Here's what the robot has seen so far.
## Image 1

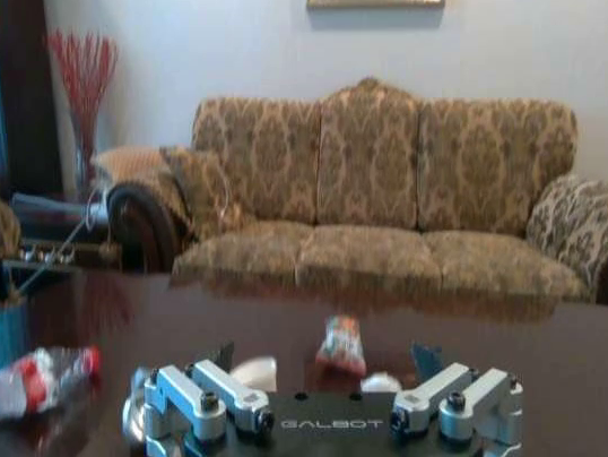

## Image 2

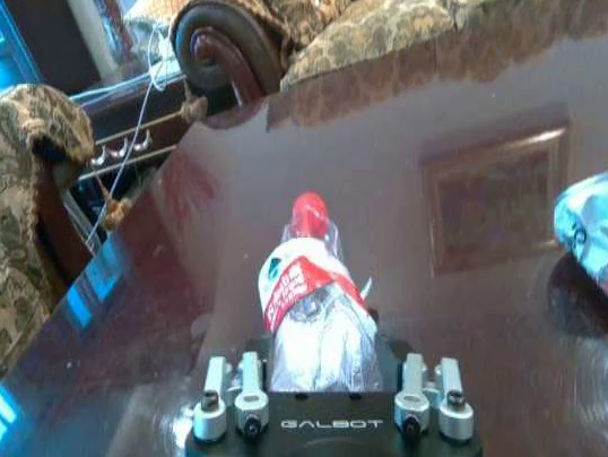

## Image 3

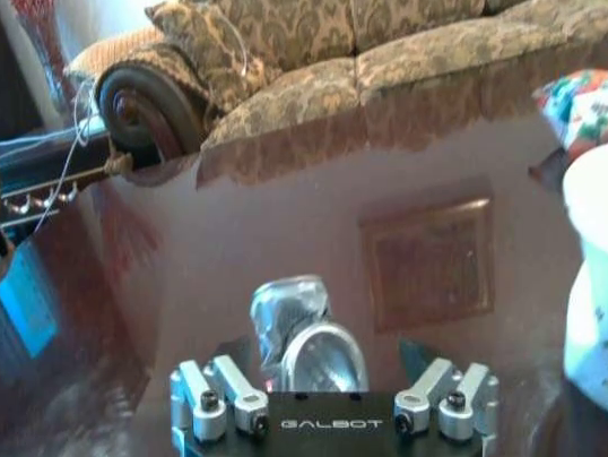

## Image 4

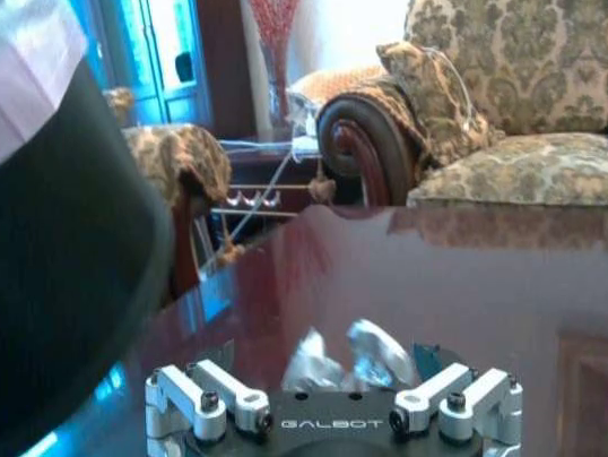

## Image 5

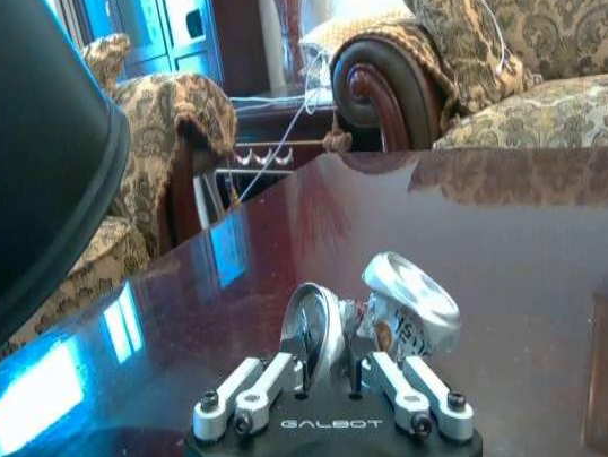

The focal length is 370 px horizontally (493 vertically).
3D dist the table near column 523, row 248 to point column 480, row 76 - 0.85 m
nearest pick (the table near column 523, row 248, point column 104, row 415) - Point column 104, row 415
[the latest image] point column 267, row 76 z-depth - 2.39 m
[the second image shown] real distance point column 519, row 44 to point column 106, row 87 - 1.52 m
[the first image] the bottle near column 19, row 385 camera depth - 0.52 m
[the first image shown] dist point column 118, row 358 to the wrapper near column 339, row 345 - 0.42 m
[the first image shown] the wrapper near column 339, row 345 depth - 0.66 m
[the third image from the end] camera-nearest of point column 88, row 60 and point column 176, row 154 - Point column 176, row 154
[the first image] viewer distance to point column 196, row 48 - 2.30 m
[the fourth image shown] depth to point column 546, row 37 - 1.31 m
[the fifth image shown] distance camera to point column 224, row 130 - 0.99 m
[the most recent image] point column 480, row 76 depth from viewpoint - 1.02 m
